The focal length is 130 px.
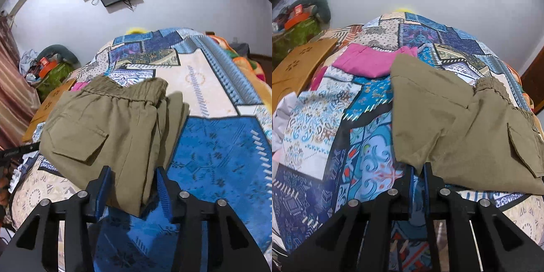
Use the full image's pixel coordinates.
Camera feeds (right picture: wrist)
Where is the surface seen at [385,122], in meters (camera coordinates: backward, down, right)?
(-0.164, -0.017, -0.029)

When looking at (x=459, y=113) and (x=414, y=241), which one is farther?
(x=459, y=113)

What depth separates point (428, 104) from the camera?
146 millimetres

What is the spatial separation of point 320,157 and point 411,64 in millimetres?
207

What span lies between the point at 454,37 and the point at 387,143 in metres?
0.690

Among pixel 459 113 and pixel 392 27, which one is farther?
pixel 392 27

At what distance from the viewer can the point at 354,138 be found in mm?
200

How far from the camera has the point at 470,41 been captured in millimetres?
478

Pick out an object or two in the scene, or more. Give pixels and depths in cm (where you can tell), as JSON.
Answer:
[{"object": "pink garment", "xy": [369, 62], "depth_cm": 31.9}, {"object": "wooden board", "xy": [294, 71]}]

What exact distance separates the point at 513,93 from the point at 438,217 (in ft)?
1.730

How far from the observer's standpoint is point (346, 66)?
28.7 centimetres

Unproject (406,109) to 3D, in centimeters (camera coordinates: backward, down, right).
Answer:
(-13.9, -2.9, -0.2)

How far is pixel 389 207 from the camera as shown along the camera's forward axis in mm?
65

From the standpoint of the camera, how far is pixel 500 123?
0.438ft

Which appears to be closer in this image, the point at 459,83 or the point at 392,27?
the point at 459,83

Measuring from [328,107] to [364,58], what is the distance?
0.681 ft

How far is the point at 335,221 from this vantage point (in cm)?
4.9

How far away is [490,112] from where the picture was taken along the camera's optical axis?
0.461 feet
